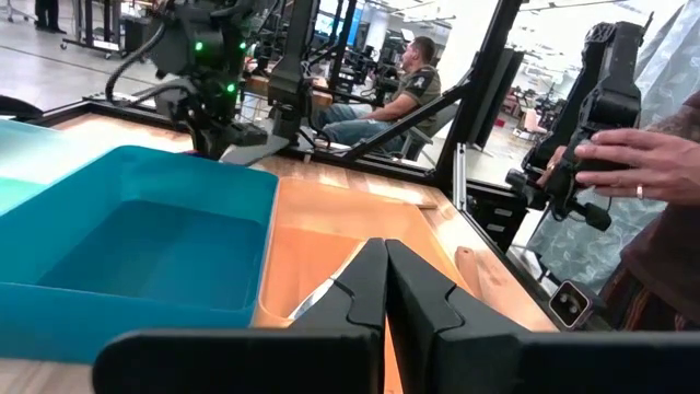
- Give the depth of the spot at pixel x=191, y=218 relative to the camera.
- 44.5 cm from the camera.
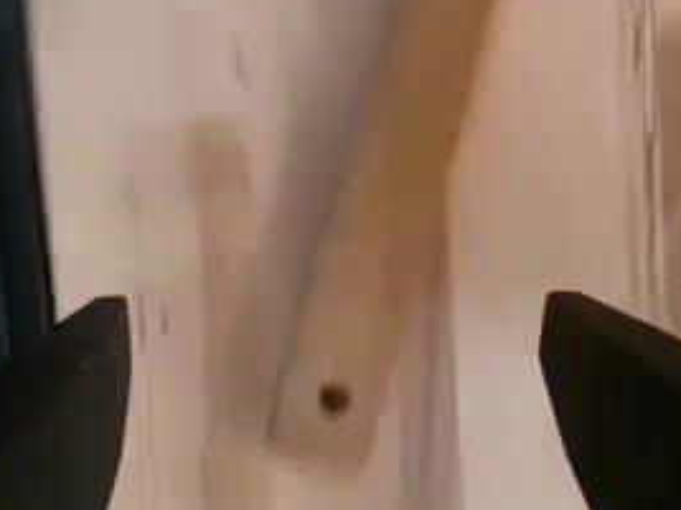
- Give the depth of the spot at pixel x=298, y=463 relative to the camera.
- 22.4 cm from the camera.
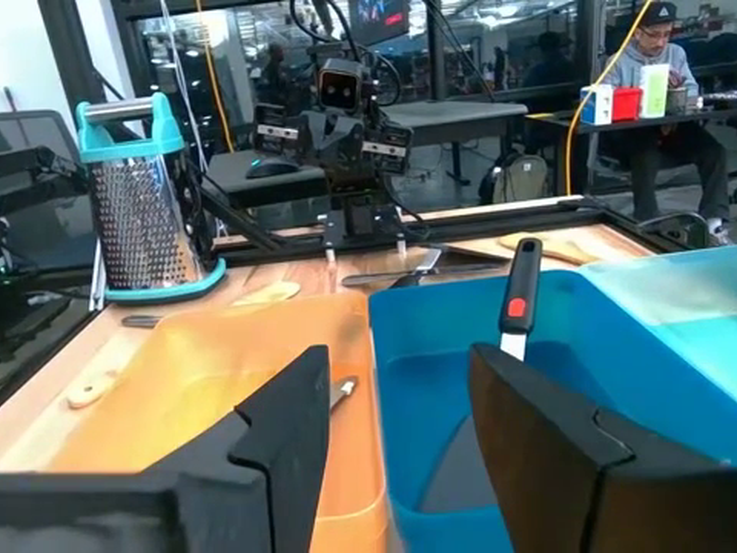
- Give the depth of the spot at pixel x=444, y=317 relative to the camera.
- 45.5 cm from the camera.
